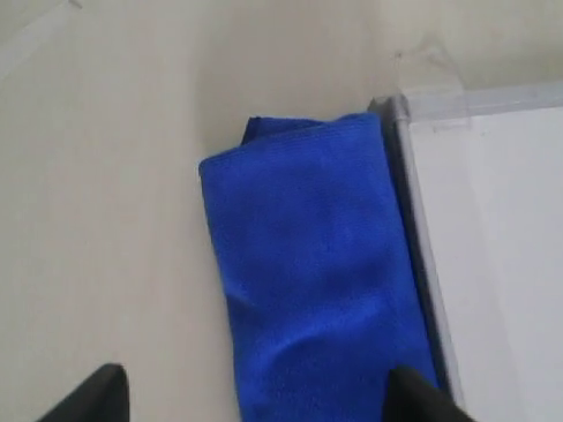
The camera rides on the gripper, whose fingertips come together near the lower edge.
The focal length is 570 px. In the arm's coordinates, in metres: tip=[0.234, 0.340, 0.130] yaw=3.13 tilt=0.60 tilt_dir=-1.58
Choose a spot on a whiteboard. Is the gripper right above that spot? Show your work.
Whiteboard: pixel (523, 173)
Going straight down, the gripper lands at: (259, 399)
Error right in the picture ~ 0.126 m
Error up in the picture ~ 0.107 m
Picture right, in the arm's axes = (cos(yaw), sin(yaw)) = (cos(3.13), sin(3.13)) = (-1.000, 0.012)
Picture up, in the arm's axes = (-sin(yaw), cos(yaw)) = (-0.012, -1.000)
Move = error right * picture right + error up * picture up = 0.126 * (-1.000, 0.012) + 0.107 * (-0.012, -1.000) = (-0.127, -0.105) m
Goal = tip + move = (0.234, 0.340) + (-0.127, -0.105) = (0.107, 0.235) m
Length of the move = sqrt((-0.127)**2 + (-0.105)**2) = 0.165 m
Lined up (within 0.02 m)? 0.165 >= 0.02, so no
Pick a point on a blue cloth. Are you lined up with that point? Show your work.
Blue cloth: pixel (309, 239)
Going straight down, the gripper lands at: (259, 399)
Error right in the picture ~ 0.020 m
Error up in the picture ~ 0.064 m
Picture right, in the arm's axes = (cos(yaw), sin(yaw)) = (cos(3.13), sin(3.13)) = (-1.000, 0.012)
Picture up, in the arm's axes = (-sin(yaw), cos(yaw)) = (-0.012, -1.000)
Move = error right * picture right + error up * picture up = 0.020 * (-1.000, 0.012) + 0.064 * (-0.012, -1.000) = (-0.021, -0.064) m
Goal = tip + move = (0.234, 0.340) + (-0.021, -0.064) = (0.213, 0.276) m
Length of the move = sqrt((-0.021)**2 + (-0.064)**2) = 0.067 m
Lined up (within 0.02 m)? 0.067 >= 0.02, so no
